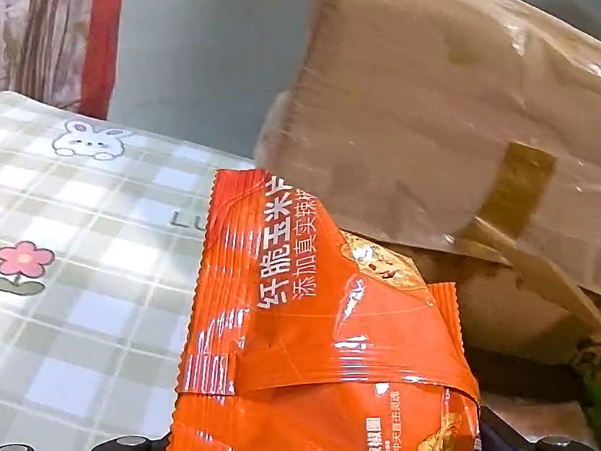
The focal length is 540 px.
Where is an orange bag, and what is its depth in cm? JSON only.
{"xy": [325, 436], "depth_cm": 10.6}
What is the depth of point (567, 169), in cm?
25.3
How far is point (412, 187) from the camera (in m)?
0.262
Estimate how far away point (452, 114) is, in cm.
23.9
